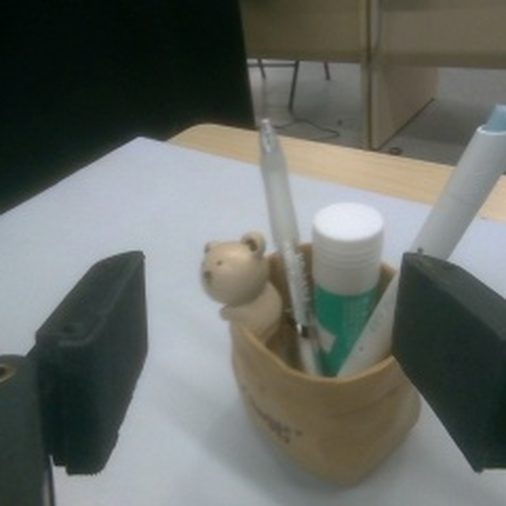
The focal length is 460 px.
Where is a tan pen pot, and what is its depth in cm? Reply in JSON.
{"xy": [336, 422], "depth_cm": 16.7}
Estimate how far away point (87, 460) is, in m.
0.073
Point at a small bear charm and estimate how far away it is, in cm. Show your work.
Location: (237, 285)
Edge pixels: (228, 242), (253, 332)
Apparent size = √((253 - 228)² + (332 - 242)²) = 93 px
Physical size ≈ 3.6 cm
Distance = focal length × physical size / apparent size = 460 × 3.6 / 93 = 17.8 cm
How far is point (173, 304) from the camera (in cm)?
31.1
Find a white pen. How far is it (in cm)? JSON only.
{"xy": [283, 224], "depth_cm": 19.6}
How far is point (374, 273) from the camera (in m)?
0.171
